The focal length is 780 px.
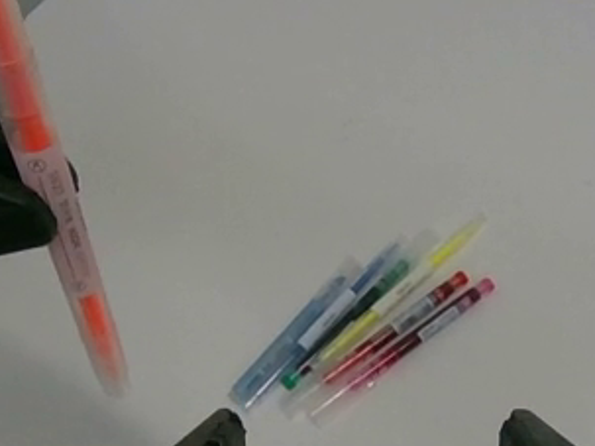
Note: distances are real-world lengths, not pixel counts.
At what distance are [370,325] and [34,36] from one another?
438 millimetres

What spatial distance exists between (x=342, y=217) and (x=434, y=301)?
97 millimetres

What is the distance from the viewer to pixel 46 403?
1.684 feet

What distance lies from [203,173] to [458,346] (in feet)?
0.783

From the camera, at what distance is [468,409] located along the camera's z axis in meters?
0.437

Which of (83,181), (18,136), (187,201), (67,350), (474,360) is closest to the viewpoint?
(18,136)

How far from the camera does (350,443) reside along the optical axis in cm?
44.4

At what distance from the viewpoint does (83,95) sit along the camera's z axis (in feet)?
2.203

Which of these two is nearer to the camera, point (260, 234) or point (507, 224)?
point (507, 224)

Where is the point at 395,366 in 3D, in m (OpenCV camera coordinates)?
(0.060, 0.088, 0.464)

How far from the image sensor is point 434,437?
1.421 ft

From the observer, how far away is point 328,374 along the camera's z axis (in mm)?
469

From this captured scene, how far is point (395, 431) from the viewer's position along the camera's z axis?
44.1cm

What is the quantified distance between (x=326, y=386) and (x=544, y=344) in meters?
0.134

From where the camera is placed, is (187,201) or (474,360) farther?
(187,201)

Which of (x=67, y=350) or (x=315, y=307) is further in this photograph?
(x=67, y=350)

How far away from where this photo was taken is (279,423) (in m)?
0.463

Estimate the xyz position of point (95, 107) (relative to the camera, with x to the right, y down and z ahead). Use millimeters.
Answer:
(-162, -92, 660)

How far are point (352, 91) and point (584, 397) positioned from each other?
29.4 centimetres

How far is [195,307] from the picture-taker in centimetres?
52.5

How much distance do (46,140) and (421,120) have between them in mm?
432

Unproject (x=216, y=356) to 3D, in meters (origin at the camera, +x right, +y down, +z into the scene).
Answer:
(-0.051, 0.086, 0.500)

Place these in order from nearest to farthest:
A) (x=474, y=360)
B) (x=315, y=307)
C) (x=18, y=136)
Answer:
(x=18, y=136)
(x=474, y=360)
(x=315, y=307)
